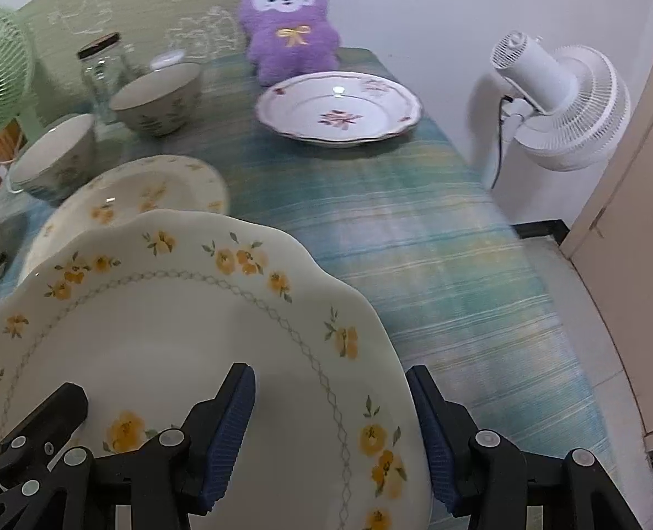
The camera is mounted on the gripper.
1. Camera distance of the surface at x=392, y=95 in m? Format: JSON
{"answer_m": 0.354}
2. Quick one: depth of the surface at x=285, y=365 in m? Format: JSON
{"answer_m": 0.119}
3. Tell me the distance from the camera to the surface at x=461, y=473. [m] Format: JSON
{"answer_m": 0.064}
4. how far away is the surface at x=250, y=68 from the camera in this shot
[m] Format: JSON
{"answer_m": 0.485}
